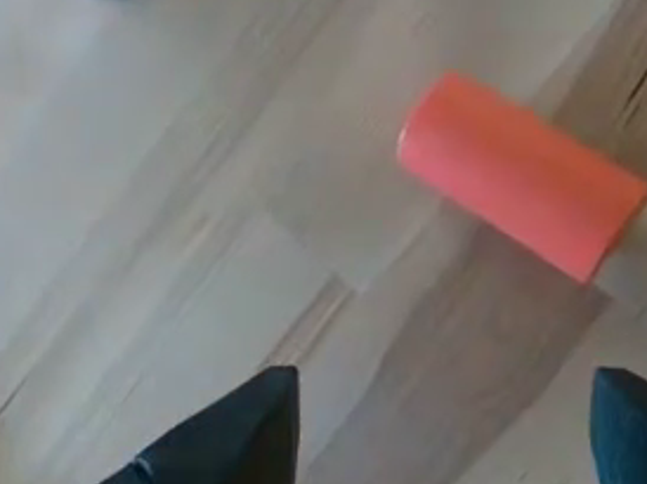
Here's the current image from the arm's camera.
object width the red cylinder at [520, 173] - 2.9 centimetres
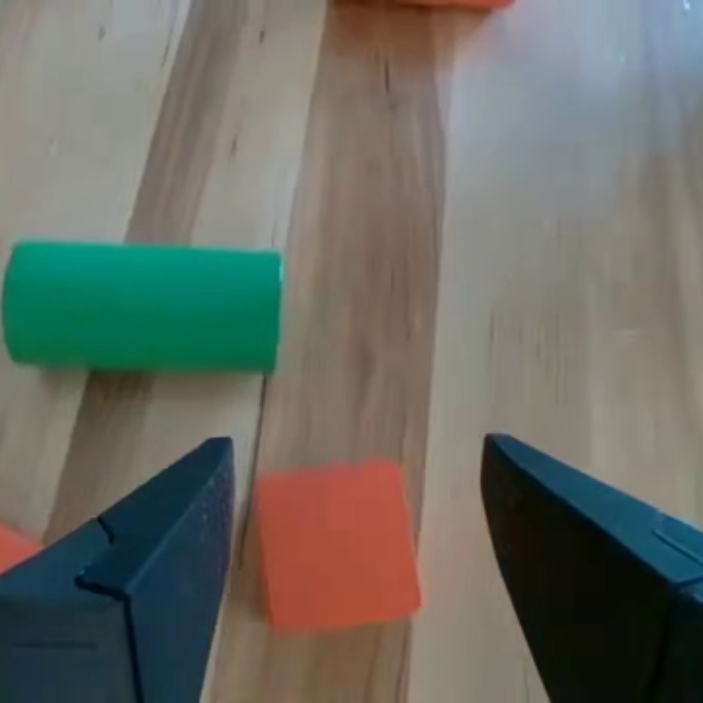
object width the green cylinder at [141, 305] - 2.9 centimetres
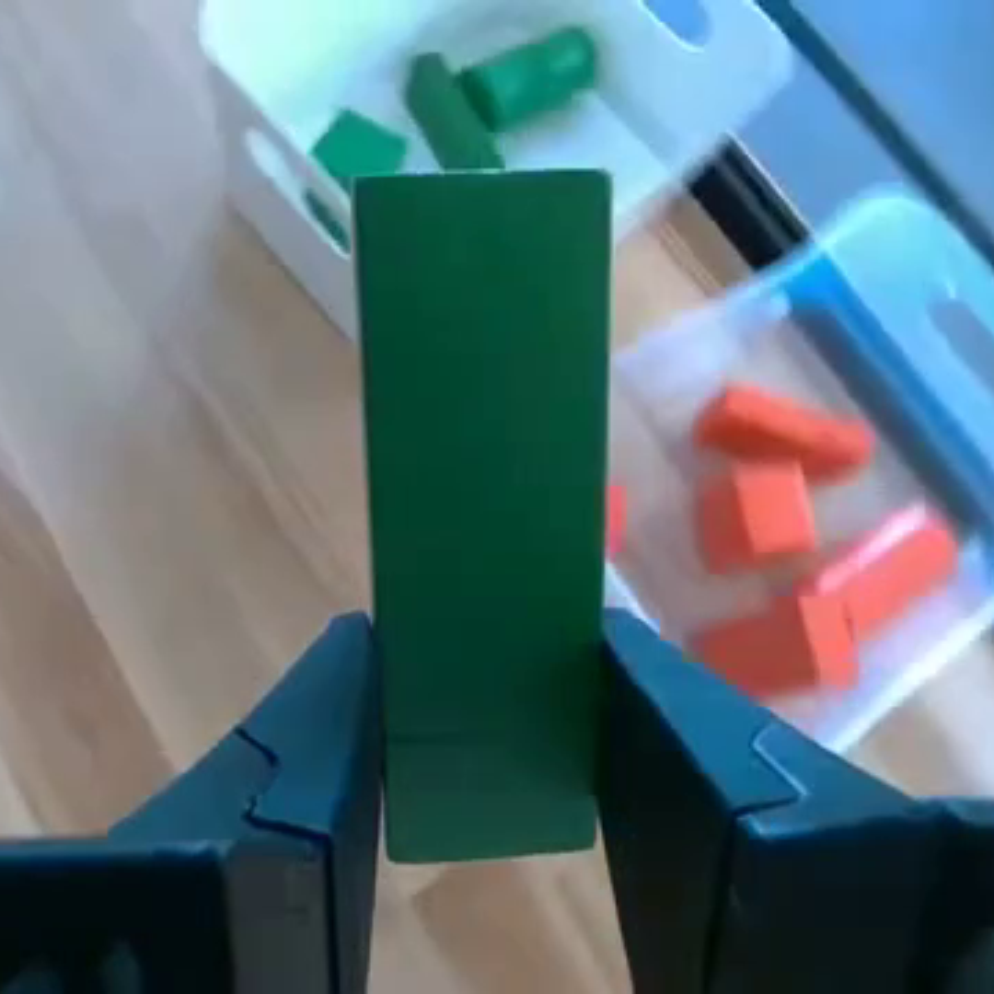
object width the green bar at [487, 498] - 2.4 centimetres
